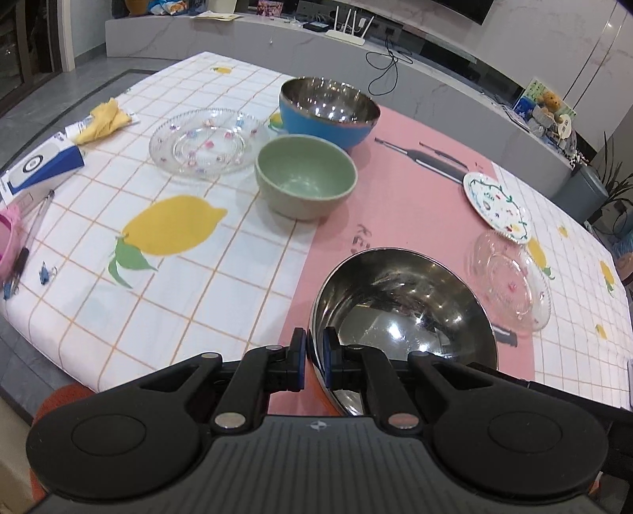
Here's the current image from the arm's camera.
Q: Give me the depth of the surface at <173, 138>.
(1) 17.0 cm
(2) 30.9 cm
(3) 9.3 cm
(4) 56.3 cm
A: (2) 30.9 cm
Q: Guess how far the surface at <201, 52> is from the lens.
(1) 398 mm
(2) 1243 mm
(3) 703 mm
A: (2) 1243 mm
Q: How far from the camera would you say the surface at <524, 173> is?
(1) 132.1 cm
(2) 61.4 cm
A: (1) 132.1 cm
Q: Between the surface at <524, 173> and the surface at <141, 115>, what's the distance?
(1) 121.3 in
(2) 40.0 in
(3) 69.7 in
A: (3) 69.7 in
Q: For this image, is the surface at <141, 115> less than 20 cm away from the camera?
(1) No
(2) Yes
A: (1) No
